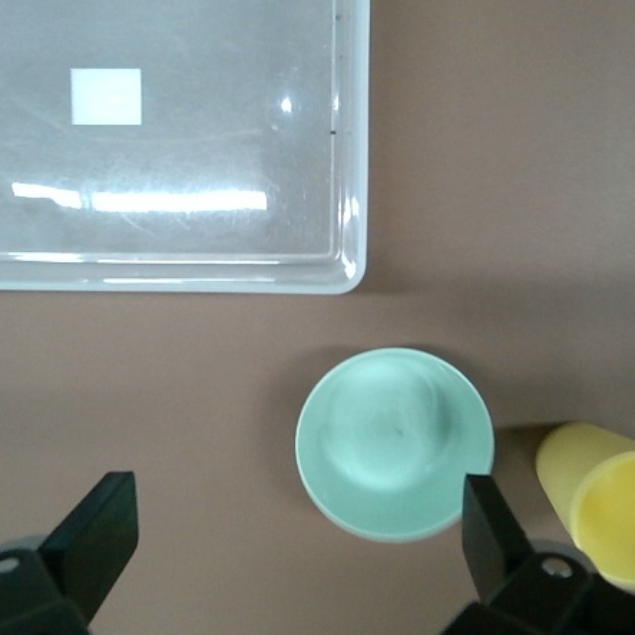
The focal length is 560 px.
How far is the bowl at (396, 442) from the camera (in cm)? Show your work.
Real size: about 12.1 cm
Edges: (338, 525), (446, 363)
Size in the image = sqrt((446 - 338)^2 + (525 - 363)^2) = 195 px
Depth = focal length * real size / size in the image = 560 * 12.1 / 195 = 34.7 cm
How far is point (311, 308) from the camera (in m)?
0.372
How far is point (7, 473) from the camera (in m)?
0.381
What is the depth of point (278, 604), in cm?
39.2
